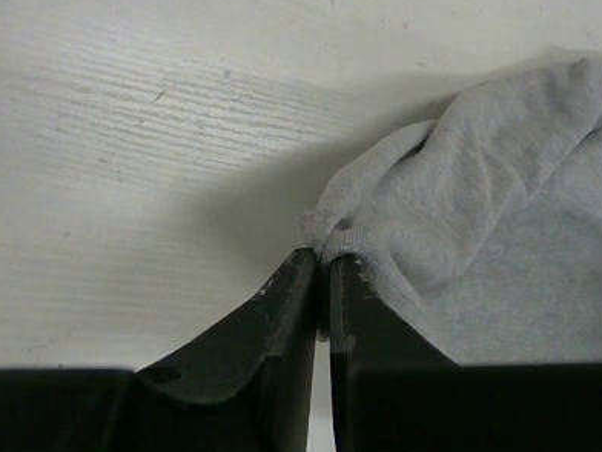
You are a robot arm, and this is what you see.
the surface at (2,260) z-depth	0.194 meters
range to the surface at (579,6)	0.365 meters
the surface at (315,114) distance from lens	0.257 meters
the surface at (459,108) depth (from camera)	0.264 meters
